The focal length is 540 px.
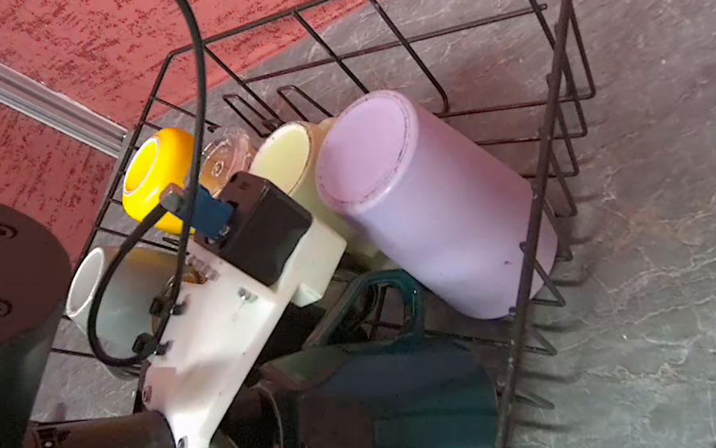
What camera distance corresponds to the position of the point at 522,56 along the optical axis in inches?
15.95

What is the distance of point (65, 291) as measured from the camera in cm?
14.7

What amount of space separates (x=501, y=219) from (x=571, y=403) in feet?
0.361

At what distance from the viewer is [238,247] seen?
213mm

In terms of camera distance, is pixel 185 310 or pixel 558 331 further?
pixel 558 331

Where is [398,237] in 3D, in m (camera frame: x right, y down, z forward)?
(0.020, 0.005, 0.249)

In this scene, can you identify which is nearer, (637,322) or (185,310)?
(185,310)

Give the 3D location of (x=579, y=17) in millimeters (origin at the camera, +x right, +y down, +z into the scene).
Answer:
(168, -146, 380)

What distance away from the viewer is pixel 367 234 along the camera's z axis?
253mm

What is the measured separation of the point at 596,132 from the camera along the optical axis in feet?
1.114

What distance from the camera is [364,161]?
0.805 feet

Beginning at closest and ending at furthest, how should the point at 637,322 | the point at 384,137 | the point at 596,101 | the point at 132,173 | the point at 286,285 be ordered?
the point at 286,285, the point at 384,137, the point at 637,322, the point at 596,101, the point at 132,173

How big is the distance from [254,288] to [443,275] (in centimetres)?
10.5

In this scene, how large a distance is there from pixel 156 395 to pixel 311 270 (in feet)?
0.243

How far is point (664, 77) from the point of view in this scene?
0.318 metres

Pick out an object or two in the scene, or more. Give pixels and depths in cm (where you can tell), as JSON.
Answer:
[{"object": "pale green mug", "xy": [283, 156], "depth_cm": 33.6}, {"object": "yellow mug", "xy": [155, 177]}, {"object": "lilac tumbler", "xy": [429, 202], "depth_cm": 24.1}, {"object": "teal mug", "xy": [421, 393], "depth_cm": 23.8}]

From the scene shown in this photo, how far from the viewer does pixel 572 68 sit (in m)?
0.369

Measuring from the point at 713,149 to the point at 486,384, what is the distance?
0.183m
